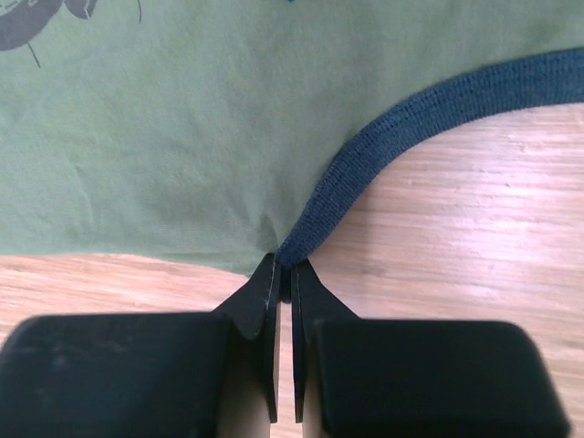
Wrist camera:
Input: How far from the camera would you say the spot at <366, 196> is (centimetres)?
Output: It's about 14.1 cm away.
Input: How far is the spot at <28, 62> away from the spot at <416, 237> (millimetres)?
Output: About 189 mm, straight-line.
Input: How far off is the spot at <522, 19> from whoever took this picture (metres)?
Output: Looks like 0.110 m.
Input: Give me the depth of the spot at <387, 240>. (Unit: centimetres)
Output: Approximately 14.4 cm.
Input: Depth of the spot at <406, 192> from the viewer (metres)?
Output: About 0.136 m.
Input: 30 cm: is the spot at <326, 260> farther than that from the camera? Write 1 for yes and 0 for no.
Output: 0
